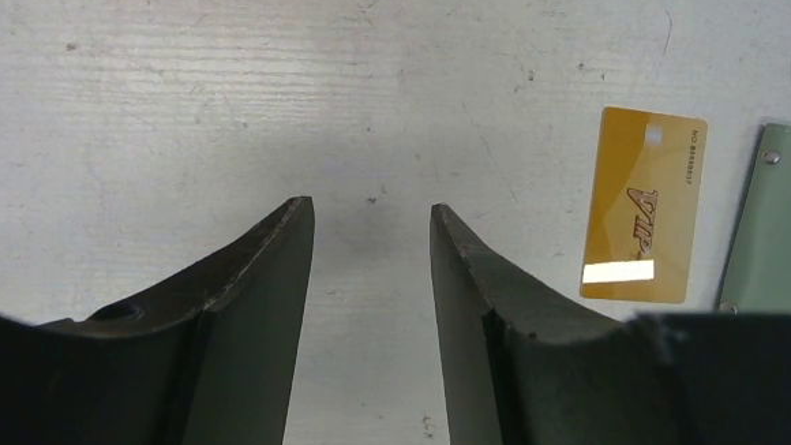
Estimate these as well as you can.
Input: If the gripper sweeps from the far right of the camera view to the far left, does it pass the gold credit card at (x=652, y=153) after or before passing its current position?
Output: Before
Input: Is the gold credit card at (x=652, y=153) lost if only the right half of the frame is kept?
Output: No
